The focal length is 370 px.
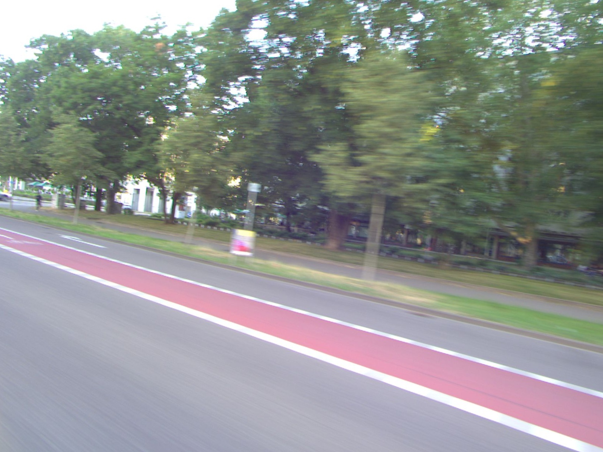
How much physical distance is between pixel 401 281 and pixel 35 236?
14719 mm

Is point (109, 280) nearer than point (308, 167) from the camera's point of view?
Yes

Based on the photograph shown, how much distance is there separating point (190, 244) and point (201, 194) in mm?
3141

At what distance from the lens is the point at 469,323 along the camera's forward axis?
827cm

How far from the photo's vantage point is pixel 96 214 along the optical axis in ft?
116

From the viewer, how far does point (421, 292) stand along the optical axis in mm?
11600

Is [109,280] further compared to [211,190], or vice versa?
[211,190]

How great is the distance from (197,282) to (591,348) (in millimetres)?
8678

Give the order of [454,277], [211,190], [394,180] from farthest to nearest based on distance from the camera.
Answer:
[211,190], [454,277], [394,180]

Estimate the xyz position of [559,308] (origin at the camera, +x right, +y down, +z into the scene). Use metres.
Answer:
(8.01, 2.46, 11.16)

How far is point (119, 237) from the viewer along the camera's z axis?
1844cm

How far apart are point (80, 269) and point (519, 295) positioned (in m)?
13.4

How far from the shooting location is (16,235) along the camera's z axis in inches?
577

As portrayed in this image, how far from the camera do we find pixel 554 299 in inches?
474

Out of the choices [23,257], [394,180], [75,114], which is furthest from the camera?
[75,114]

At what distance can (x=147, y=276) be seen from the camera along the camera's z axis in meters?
9.33

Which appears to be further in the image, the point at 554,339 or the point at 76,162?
the point at 76,162

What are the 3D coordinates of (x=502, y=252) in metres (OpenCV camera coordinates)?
(27.42, 3.47, 49.46)

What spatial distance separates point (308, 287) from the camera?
35.8ft

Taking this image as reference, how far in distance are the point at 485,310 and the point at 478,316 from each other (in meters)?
0.59

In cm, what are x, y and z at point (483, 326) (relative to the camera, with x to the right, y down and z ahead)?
(410, 217, 814)

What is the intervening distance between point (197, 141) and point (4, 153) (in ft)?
68.6

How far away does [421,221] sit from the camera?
15.6 meters
